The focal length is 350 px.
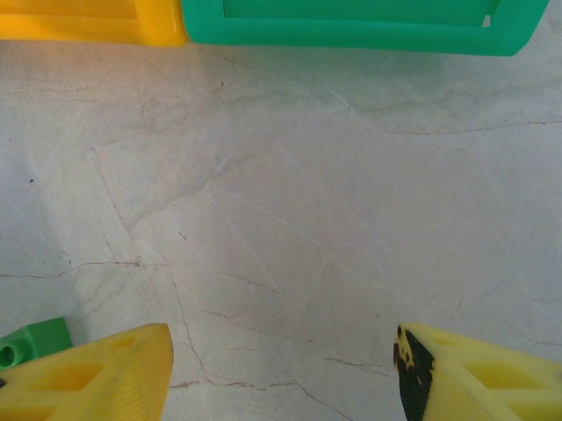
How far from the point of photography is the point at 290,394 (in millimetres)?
136

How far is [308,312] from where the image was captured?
0.140 metres

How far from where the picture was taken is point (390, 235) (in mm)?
141

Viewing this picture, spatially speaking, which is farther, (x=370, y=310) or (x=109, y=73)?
(x=109, y=73)

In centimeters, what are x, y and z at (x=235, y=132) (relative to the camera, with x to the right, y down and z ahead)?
(-1.8, -3.5, 15.3)

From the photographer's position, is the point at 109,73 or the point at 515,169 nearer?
the point at 515,169

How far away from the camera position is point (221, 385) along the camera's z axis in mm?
139

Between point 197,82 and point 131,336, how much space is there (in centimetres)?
11.8

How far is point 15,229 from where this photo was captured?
0.515 feet

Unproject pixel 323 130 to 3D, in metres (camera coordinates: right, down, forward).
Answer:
(0.020, -0.035, 0.150)

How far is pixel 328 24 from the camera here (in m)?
0.119

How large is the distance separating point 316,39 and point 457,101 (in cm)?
6.9

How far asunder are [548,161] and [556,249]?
36 mm

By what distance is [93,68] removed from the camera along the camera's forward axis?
0.539ft

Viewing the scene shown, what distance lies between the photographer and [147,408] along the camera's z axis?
7.8cm

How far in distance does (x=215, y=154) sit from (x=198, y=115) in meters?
0.021

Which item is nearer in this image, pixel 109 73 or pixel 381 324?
pixel 381 324
